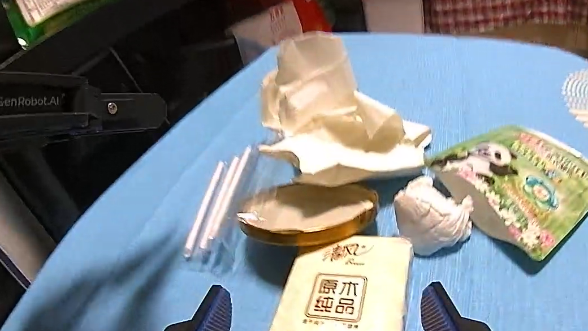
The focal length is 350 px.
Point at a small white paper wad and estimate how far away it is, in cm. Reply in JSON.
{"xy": [432, 219], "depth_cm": 16.8}
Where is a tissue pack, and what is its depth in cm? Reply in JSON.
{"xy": [345, 312], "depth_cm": 13.3}
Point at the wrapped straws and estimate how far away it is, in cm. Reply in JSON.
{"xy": [217, 204], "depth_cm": 21.7}
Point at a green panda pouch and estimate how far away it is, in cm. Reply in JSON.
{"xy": [523, 179], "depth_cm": 18.3}
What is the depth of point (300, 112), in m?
0.253
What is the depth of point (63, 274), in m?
0.208
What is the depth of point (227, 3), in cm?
57.9
